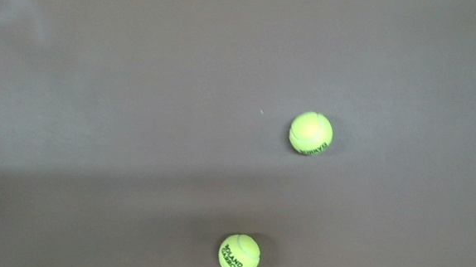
Prompt: Tell me how wide the ball located at [310, 131] is. Measure in centimetres.
Response: 6.5

Prompt: how far away is the ball located at [310, 131] from the camera in this shot
Measure in centimetres.
Response: 48.7

